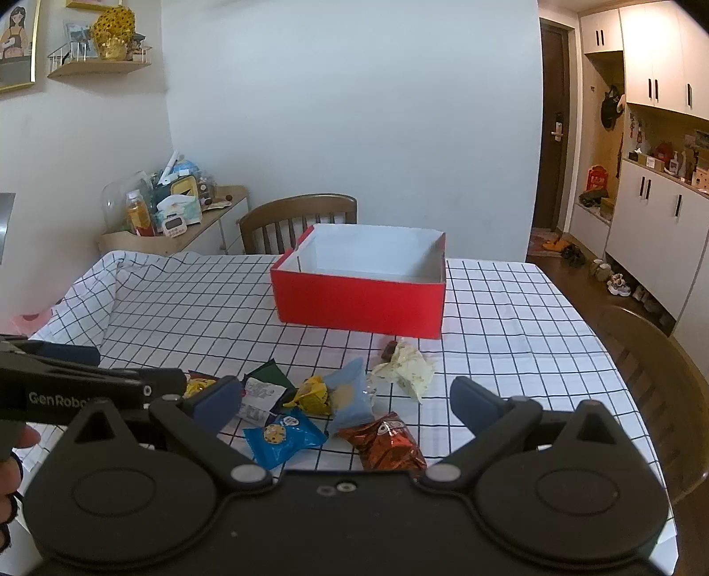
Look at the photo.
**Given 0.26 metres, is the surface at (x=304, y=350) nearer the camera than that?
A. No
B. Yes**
A. No

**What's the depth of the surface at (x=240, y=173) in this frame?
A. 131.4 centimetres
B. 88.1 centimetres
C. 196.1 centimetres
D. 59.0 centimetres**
A. 131.4 centimetres

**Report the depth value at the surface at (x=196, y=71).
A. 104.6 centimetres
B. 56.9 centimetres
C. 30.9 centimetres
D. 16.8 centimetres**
A. 104.6 centimetres

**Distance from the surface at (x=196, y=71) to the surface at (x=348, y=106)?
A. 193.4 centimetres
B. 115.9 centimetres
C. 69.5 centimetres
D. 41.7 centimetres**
C. 69.5 centimetres

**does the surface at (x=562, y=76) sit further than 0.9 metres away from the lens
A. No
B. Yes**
B. Yes

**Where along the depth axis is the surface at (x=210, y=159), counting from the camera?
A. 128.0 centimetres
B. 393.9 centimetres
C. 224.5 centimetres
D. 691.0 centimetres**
A. 128.0 centimetres

